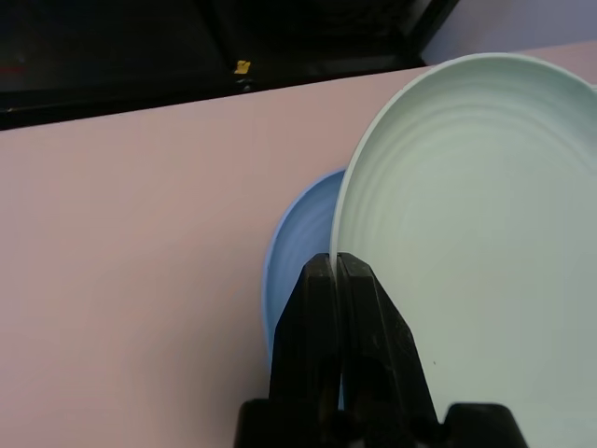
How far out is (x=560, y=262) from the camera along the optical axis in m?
0.174

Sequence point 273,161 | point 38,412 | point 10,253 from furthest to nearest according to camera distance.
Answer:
point 273,161 → point 10,253 → point 38,412

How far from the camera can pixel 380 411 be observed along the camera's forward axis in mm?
63

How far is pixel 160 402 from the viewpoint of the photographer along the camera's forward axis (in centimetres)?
17.0

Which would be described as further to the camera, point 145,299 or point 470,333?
point 145,299

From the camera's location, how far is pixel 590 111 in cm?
17.0

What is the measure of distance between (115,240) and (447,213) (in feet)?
0.557

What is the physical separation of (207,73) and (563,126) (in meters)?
0.775

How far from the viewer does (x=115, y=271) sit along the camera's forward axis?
0.625ft

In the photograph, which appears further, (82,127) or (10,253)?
(82,127)

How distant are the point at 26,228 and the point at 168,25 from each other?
0.816 m

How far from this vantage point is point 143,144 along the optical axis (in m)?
0.230

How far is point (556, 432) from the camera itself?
150 millimetres

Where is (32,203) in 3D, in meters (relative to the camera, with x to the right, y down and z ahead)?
(-0.141, -0.010, 0.193)

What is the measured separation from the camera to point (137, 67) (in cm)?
74.9

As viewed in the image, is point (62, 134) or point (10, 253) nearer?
point (10, 253)

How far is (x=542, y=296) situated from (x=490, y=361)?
4.1 cm

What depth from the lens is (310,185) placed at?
9.07 inches

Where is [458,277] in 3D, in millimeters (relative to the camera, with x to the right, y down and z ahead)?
(71, 24, 162)

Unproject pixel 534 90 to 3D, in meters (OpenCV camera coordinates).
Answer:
(0.108, -0.061, 0.166)

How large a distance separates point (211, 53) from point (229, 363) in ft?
2.705

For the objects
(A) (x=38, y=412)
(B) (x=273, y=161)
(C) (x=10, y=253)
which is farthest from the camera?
(B) (x=273, y=161)

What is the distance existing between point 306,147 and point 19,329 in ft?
0.652
